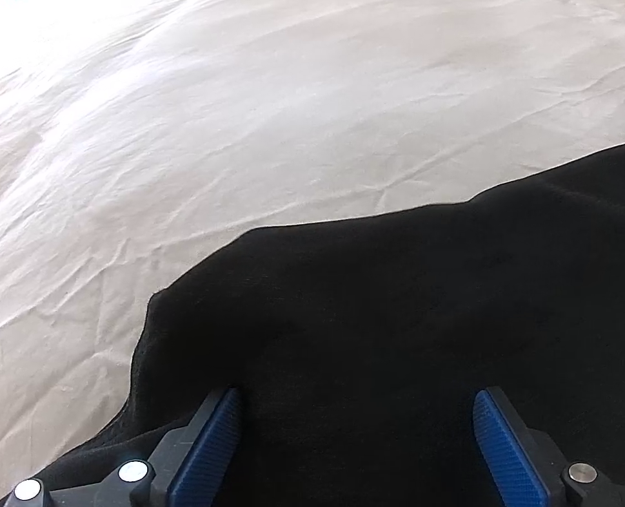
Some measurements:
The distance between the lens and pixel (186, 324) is 0.140 metres.
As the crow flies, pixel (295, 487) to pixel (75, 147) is 0.269 metres.
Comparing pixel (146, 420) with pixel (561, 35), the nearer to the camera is pixel (146, 420).
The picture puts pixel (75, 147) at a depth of 0.253 metres.
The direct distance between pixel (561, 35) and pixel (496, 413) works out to 0.447 metres.
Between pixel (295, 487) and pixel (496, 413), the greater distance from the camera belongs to pixel (295, 487).
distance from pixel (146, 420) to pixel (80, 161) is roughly 0.198 metres
